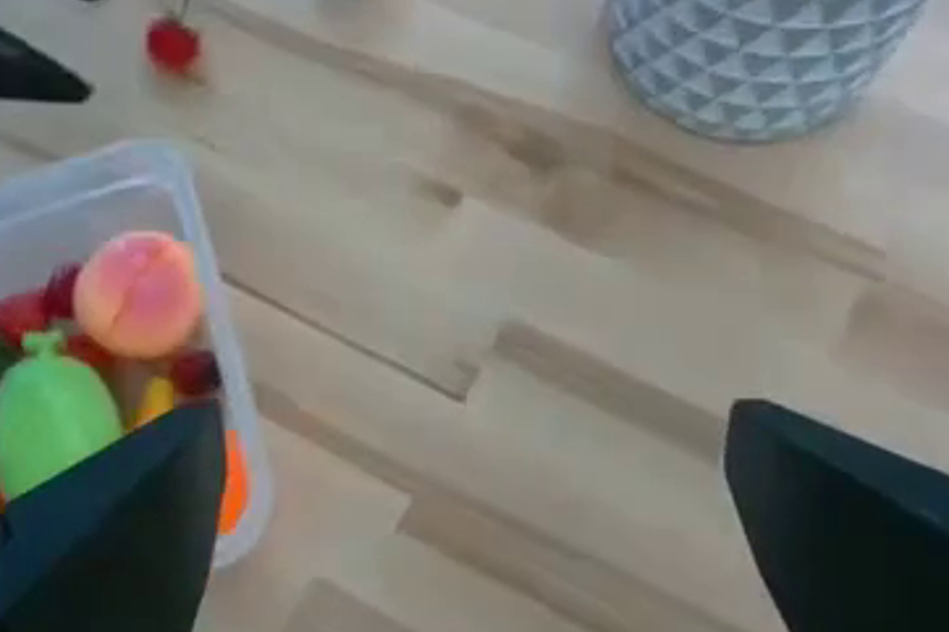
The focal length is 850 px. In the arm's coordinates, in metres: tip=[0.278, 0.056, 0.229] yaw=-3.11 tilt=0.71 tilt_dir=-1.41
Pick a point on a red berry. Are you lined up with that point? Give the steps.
Red berry: at (171, 40)
Spot straight below the gripper: (517, 546)
Offset right in the picture ≈ -0.160 m
Offset up in the picture ≈ 0.240 m
Picture right, in the arm's axes = (cos(yaw), sin(yaw)) = (cos(-3.11), sin(-3.11)) = (-1.000, -0.032)
Picture up, in the arm's axes = (-sin(yaw), cos(yaw)) = (0.032, -1.000)
Move = offset right × picture right + offset up × picture up = -0.160 × (-1.000, -0.032) + 0.240 × (0.032, -1.000) = (0.168, -0.235) m
Target = tip + move = (0.278, 0.056) + (0.168, -0.235) = (0.446, -0.179) m
Distance to move = √(0.168² + (-0.235)²) = 0.289 m
Lined up (within 0.02 m)? 0.289 ≥ 0.02, so no
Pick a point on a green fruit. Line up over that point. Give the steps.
Green fruit: at (53, 420)
Spot straight below the gripper: (517, 546)
Offset right in the picture ≈ -0.166 m
Offset up in the picture ≈ 0.041 m
Picture right, in the arm's axes = (cos(yaw), sin(yaw)) = (cos(-3.11), sin(-3.11)) = (-1.000, -0.032)
Picture up, in the arm's axes = (-sin(yaw), cos(yaw)) = (0.032, -1.000)
Move = offset right × picture right + offset up × picture up = -0.166 × (-1.000, -0.032) + 0.041 × (0.032, -1.000) = (0.167, -0.036) m
Target = tip + move = (0.278, 0.056) + (0.167, -0.036) = (0.445, 0.020) m
Distance to move = √(0.167² + (-0.036)²) = 0.171 m
Lined up before moving (within 0.02 m)? 0.171 ≥ 0.02, so no
